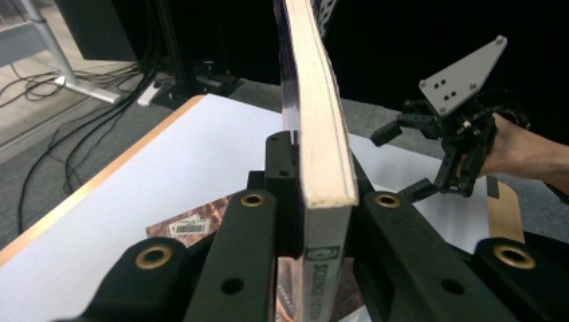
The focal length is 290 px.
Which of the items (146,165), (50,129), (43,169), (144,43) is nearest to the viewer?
(146,165)

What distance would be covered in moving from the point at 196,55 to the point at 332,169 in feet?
6.00

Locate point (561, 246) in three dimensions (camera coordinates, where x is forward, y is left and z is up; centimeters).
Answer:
(38.9, -37.3, -11.5)

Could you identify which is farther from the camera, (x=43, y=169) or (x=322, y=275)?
(x=43, y=169)

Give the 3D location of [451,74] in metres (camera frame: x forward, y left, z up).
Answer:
(0.290, -0.169, 0.087)

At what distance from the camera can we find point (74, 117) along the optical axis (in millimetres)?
1594

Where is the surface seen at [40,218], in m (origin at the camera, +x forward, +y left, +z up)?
(1.137, 0.957, -0.227)

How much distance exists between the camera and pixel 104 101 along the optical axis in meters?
1.70

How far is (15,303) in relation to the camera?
0.983ft

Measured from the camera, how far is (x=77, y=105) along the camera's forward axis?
5.479ft

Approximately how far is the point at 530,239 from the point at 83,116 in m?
1.92

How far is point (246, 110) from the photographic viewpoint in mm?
540

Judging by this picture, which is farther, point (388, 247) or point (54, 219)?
point (54, 219)

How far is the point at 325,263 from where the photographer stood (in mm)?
73

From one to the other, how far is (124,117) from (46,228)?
55.33 inches

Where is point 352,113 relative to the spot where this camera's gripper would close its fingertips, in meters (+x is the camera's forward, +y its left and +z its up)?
(1.466, -0.362, 0.264)

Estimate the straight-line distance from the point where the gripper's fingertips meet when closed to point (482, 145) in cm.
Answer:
27.0

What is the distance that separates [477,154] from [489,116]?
40mm

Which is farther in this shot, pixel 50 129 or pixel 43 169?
pixel 50 129

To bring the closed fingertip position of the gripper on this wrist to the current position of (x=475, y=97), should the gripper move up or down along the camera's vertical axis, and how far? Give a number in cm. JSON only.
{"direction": "up", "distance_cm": 7.1}

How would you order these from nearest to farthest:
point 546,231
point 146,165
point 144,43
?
point 146,165 < point 546,231 < point 144,43

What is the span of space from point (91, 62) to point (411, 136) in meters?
2.14

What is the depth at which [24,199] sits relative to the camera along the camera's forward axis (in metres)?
1.20

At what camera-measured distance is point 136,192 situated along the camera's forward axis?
403 millimetres

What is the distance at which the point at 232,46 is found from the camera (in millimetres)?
1524

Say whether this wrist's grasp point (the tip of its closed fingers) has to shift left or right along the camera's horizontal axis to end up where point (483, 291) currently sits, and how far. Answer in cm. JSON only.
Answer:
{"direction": "right", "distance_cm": 2.3}
